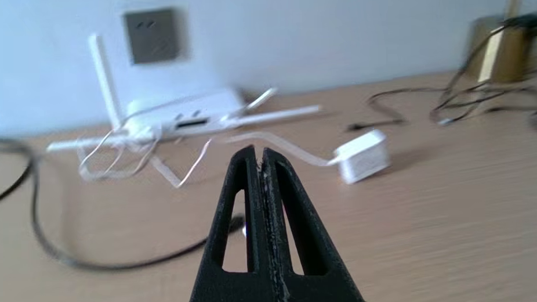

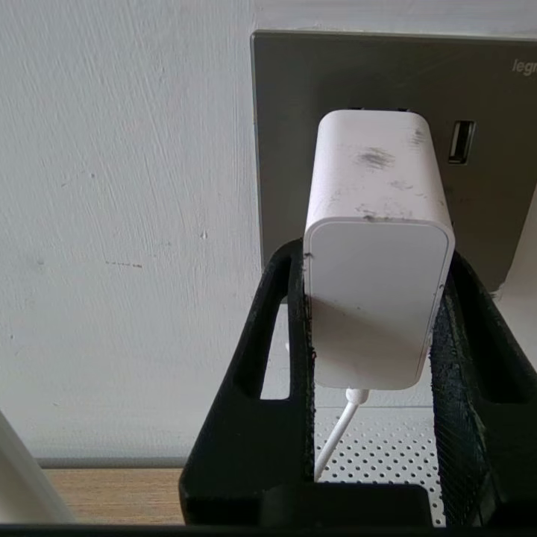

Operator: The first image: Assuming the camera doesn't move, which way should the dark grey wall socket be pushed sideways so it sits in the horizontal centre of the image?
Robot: right
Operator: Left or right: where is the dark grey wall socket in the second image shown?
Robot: right
